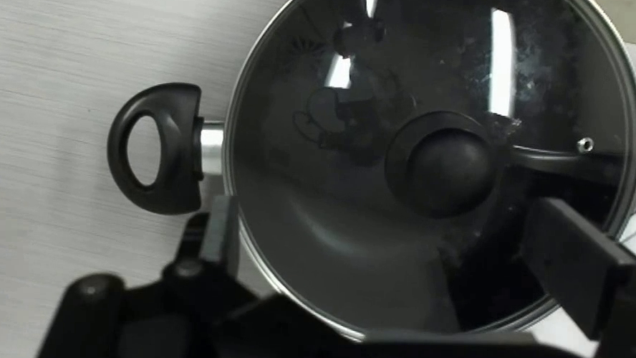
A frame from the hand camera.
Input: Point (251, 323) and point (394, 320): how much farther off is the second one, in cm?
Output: Roughly 26.4 cm.
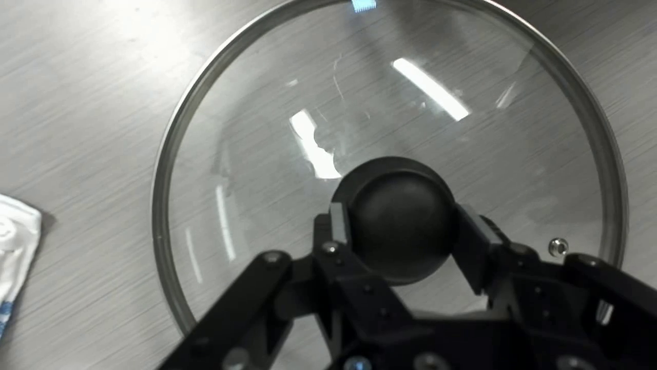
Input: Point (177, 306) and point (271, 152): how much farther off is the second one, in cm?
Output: Roughly 7.0 cm.
